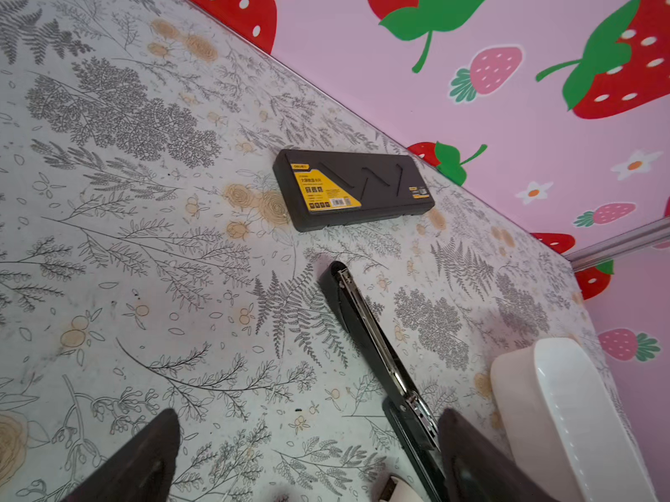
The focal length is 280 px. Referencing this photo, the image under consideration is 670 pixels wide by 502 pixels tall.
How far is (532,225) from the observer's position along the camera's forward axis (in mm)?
708

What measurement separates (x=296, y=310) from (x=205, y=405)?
0.354 feet

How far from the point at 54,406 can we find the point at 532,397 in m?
0.436

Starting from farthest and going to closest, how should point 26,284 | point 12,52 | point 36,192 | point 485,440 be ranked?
1. point 12,52
2. point 36,192
3. point 26,284
4. point 485,440

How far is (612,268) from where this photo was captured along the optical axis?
2.383 ft

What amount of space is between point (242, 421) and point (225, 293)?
9.8 centimetres

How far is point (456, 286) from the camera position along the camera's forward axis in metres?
0.435

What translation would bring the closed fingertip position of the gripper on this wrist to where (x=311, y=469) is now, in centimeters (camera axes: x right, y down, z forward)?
(-1.1, 11.1, 12.9)

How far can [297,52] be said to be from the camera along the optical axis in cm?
45.1

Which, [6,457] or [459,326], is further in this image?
[459,326]

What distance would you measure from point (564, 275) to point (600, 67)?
15.85 inches

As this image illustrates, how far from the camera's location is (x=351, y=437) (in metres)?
0.250

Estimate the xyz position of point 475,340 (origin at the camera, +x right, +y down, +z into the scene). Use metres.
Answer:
(0.194, 0.118, 0.406)

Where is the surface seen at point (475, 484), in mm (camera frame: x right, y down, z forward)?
(36, 57, 74)

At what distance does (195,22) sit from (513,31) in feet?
1.414

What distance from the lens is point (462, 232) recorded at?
0.514 metres

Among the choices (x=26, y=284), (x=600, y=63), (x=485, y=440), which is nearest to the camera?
(x=485, y=440)

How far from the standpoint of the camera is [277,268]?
28.0 centimetres

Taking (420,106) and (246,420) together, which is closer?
(246,420)

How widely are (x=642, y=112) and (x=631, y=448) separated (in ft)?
1.527

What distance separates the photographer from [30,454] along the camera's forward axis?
14.0cm

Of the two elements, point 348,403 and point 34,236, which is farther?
point 348,403

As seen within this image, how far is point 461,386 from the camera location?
35.4 cm

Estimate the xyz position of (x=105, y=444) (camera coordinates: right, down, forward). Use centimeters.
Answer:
(-14.5, 11.4, 15.9)

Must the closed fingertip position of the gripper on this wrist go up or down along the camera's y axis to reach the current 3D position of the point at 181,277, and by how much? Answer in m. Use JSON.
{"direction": "up", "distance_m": 0.033}

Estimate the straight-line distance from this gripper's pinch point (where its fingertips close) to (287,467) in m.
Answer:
0.161

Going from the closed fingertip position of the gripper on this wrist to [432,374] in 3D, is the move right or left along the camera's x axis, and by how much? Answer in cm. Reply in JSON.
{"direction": "right", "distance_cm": 12.1}
